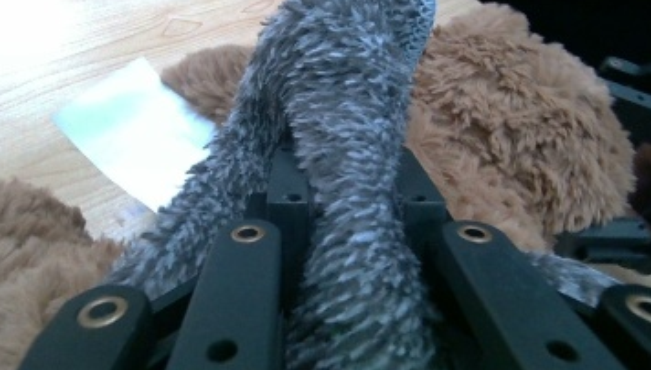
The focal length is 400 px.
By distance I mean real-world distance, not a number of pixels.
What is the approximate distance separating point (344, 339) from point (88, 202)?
161 millimetres

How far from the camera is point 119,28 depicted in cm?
24.6

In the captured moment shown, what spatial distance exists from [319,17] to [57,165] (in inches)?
6.14

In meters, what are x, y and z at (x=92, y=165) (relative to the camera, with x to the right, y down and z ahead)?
(-0.115, -0.009, 0.192)

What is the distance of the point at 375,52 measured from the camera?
0.332 feet

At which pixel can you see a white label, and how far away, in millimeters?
(134, 130), 211 millimeters

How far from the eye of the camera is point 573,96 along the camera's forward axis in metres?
0.180

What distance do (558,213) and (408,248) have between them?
11.7cm

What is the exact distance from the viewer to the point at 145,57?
0.789 feet

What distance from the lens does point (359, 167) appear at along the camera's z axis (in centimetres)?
8.8

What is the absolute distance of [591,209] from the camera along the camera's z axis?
0.557 ft

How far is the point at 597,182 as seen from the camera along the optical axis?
0.562 feet

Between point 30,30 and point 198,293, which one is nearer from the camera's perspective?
point 198,293

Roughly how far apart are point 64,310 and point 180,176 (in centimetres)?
15.4

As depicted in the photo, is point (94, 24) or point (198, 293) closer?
point (198, 293)

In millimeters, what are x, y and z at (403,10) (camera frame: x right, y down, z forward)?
(22, -50, 113)

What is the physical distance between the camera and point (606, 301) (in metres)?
0.062

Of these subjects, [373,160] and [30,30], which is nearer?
[373,160]
